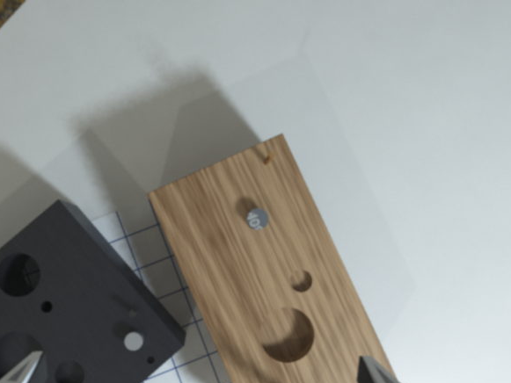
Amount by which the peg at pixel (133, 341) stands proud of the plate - 1.0 cm
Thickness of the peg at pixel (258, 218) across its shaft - 1.5 cm
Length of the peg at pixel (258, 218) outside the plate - 1.0 cm
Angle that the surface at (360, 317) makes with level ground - 0°
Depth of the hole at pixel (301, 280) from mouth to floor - 0.6 cm
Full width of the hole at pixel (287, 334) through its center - 3.9 cm
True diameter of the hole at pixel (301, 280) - 1.6 cm
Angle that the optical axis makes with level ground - 82°
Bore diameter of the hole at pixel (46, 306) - 0.9 cm
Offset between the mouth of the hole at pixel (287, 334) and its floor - 1.6 cm
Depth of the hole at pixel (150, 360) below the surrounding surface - 0.4 cm
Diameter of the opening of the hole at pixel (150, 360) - 0.6 cm
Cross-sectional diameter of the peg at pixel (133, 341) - 1.3 cm
